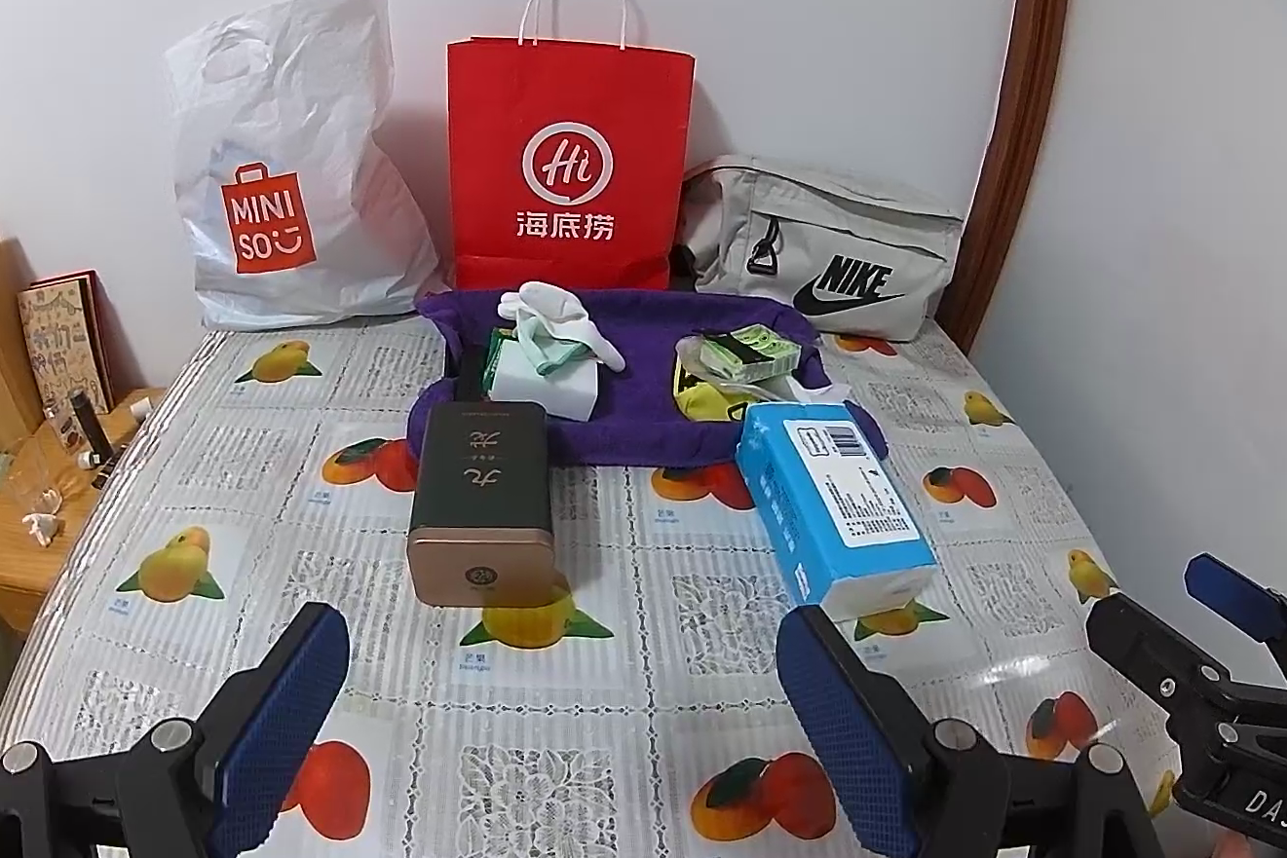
Prompt: If every pixel's y were replaced by height minus y, which side would the white plastic bag at 296,182 land on, right or left?
[A] left
[B] right
Response: A

Prompt: Which would a vertical shutter slit moving right-to-left across the frame expose last, the white tissue block at 549,382 or the small green packet at 749,355?
[A] the small green packet
[B] the white tissue block
Response: B

Prompt: Working rightmost-first in the camera view, which should be grasped before the other, the white tissue block at 549,382 or the small green packet at 749,355?
[A] the small green packet
[B] the white tissue block
Response: A

